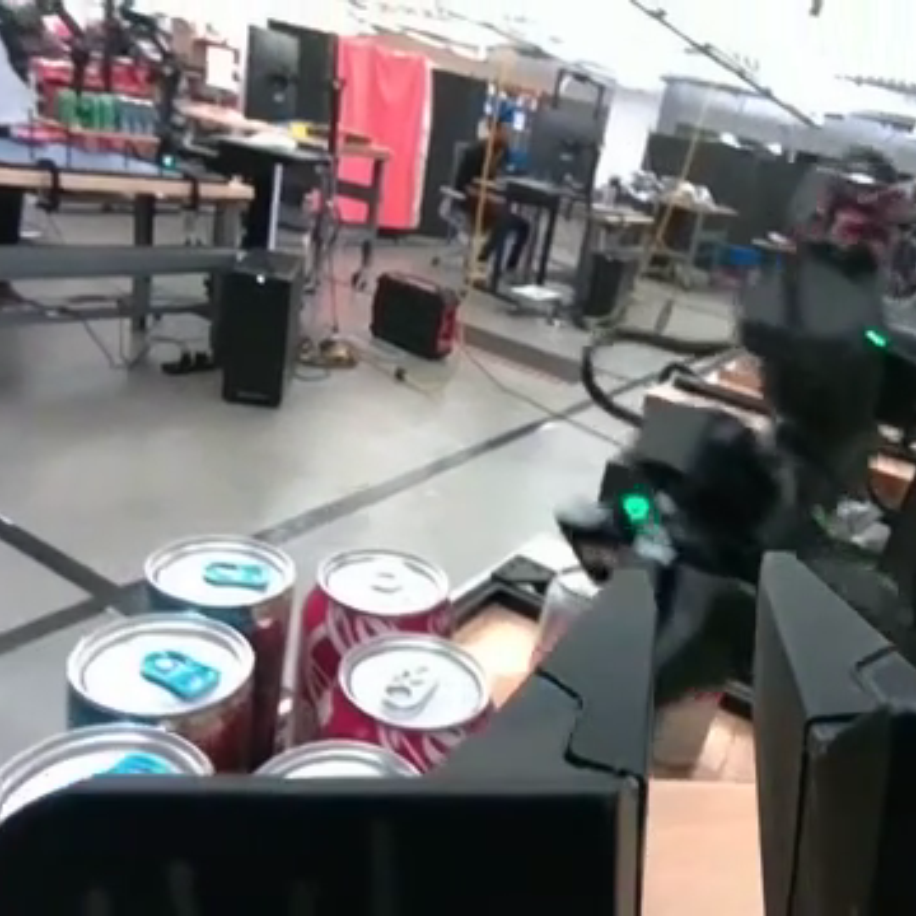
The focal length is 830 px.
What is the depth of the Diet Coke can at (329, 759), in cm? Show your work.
True span ≈ 3.9 cm
Edges: (273, 759), (403, 759)
Apparent span = 403 − 273 = 130 px
Depth = focal length × true span ÷ apparent span = 830 × 3.9 ÷ 130 = 24.9 cm
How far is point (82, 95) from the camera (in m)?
3.013
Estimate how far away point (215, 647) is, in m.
0.269
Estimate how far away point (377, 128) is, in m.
5.057
